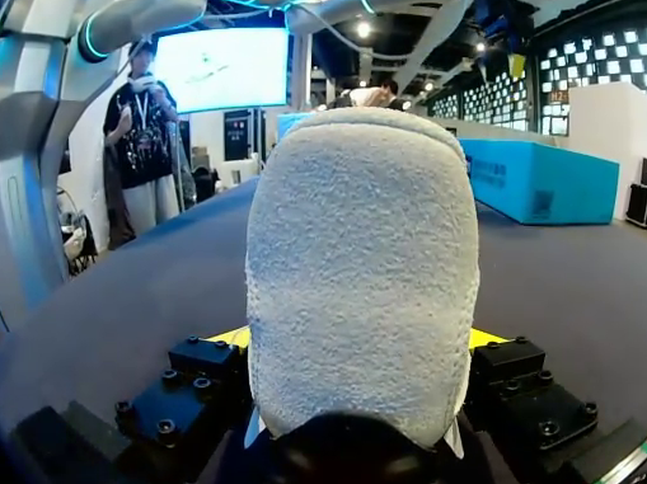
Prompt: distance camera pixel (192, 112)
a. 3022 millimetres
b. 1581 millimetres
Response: b.

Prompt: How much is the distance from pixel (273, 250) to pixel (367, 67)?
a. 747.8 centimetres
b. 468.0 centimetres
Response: a.

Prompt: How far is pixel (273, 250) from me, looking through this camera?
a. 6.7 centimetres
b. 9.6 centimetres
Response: a.

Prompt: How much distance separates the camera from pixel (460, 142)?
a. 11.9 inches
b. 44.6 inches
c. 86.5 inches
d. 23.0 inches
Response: d.

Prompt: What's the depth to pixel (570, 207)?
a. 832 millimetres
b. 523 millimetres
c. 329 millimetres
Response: c.

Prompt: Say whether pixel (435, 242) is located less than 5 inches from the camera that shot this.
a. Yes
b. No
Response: a.

